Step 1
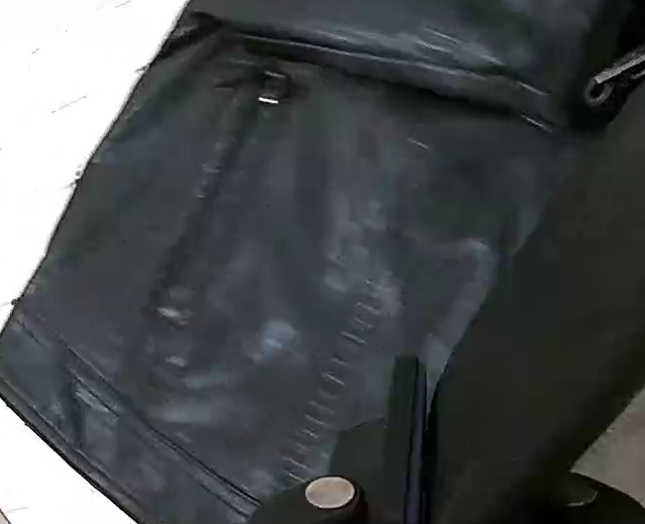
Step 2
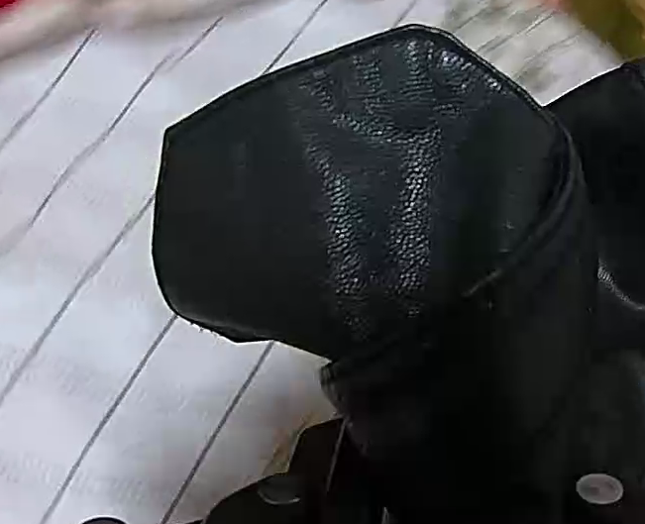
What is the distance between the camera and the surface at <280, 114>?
7.5 cm

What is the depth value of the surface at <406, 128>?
7.2 cm

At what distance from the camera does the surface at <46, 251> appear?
33.4 cm

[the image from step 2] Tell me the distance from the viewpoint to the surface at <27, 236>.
33.4 cm

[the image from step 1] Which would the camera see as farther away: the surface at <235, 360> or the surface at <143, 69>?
the surface at <143, 69>

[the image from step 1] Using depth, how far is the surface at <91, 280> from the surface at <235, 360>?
8.6 cm

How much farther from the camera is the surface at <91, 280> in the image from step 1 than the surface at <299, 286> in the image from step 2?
20.0 cm

